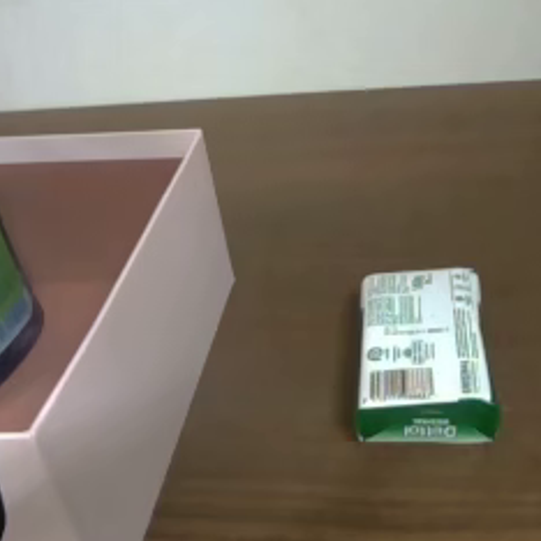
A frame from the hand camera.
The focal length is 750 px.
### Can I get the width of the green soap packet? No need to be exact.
Maybe 2 inches.

